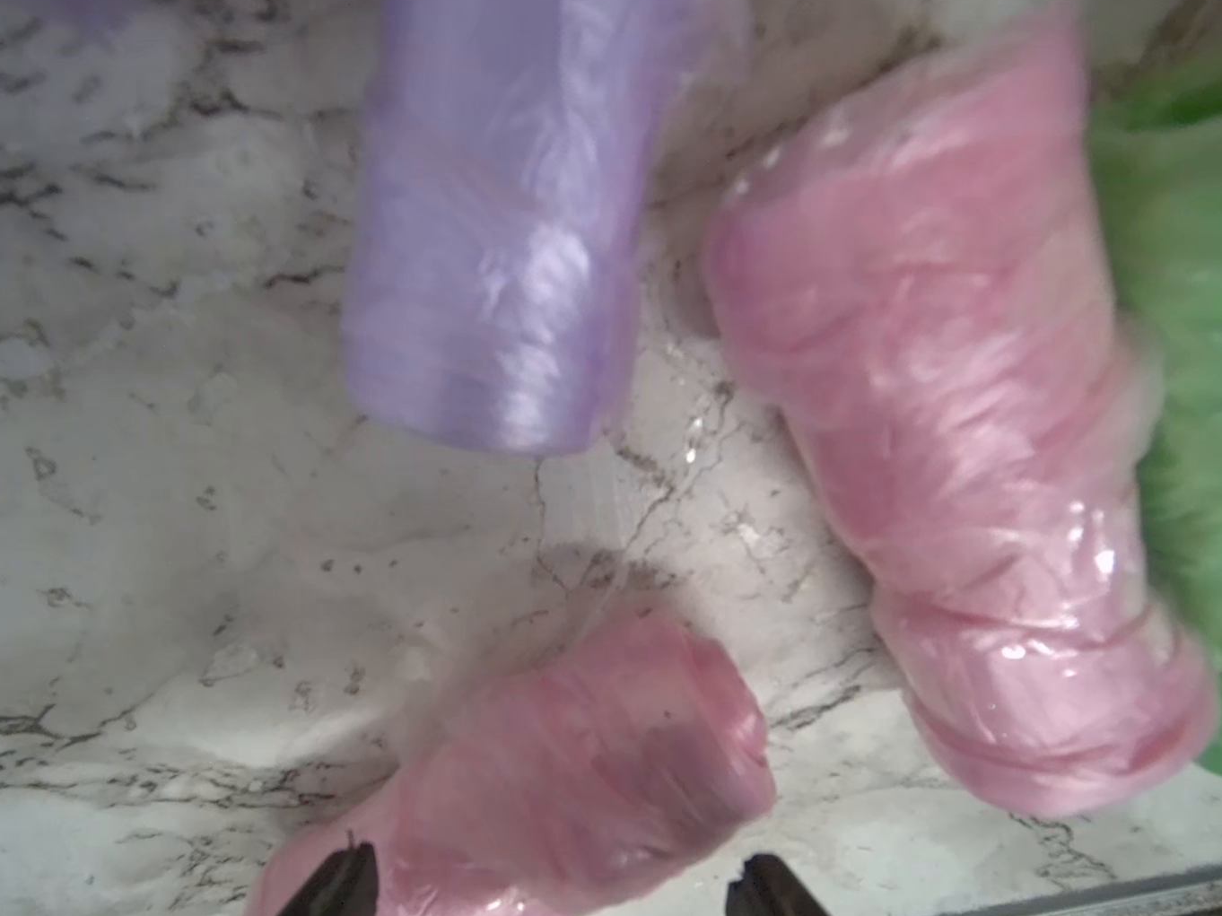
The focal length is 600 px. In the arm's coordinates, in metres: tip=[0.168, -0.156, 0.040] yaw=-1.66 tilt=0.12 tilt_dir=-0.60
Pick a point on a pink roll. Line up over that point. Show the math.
Pink roll: pixel (906, 261)
Spot straight below the gripper: (538, 749)
Offset right in the image ~ 0.040 m
Offset up in the image ~ 0.083 m
Image right, in the arm's axes = (cos(yaw), sin(yaw)) = (cos(-1.66), sin(-1.66)) = (-0.089, -0.996)
Image up, in the arm's axes = (-sin(yaw), cos(yaw)) = (0.996, -0.089)
Move = offset right * image right + offset up * image up = 0.040 * (-0.089, -0.996) + 0.083 * (0.996, -0.089) = (0.079, -0.047) m
Target = tip + move = (0.168, -0.156) + (0.079, -0.047) = (0.247, -0.203) m
Length of the move = sqrt(0.079**2 + (-0.047)**2) = 0.092 m
Lined up already (within 0.02 m)? 0.092 >= 0.02, so no
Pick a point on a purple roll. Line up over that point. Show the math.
Purple roll: pixel (529, 82)
Spot straight below the gripper: (538, 749)
Offset right in the image ~ -0.002 m
Offset up in the image ~ 0.098 m
Image right, in the arm's axes = (cos(yaw), sin(yaw)) = (cos(-1.66), sin(-1.66)) = (-0.089, -0.996)
Image up, in the arm's axes = (-sin(yaw), cos(yaw)) = (0.996, -0.089)
Move = offset right * image right + offset up * image up = -0.002 * (-0.089, -0.996) + 0.098 * (0.996, -0.089) = (0.098, -0.007) m
Target = tip + move = (0.168, -0.156) + (0.098, -0.007) = (0.266, -0.163) m
Length of the move = sqrt(0.098**2 + (-0.007)**2) = 0.098 m
Lined up already (within 0.02 m)? 0.098 >= 0.02, so no
